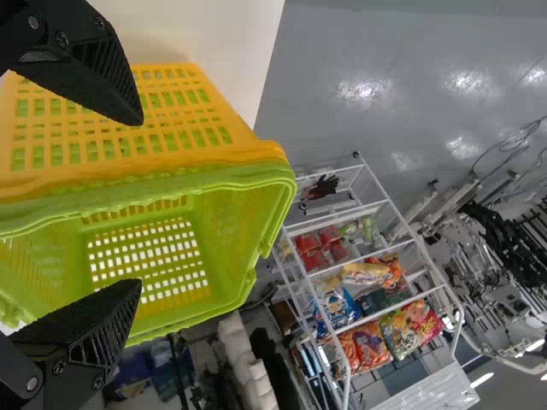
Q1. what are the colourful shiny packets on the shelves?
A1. They look like bags of snacks.

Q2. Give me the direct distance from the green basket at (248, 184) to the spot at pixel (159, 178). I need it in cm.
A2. 7 centimetres

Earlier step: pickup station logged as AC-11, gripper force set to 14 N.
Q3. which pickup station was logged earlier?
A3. The pickup station was logged as AC-11.

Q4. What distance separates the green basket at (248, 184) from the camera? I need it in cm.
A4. 26 centimetres

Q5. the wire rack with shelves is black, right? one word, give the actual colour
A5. White

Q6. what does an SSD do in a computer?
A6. Stores data long-term

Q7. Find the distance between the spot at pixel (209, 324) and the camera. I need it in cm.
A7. 377 centimetres

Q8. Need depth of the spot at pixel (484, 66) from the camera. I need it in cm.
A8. 192 centimetres

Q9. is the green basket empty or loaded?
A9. The green basket is empty.

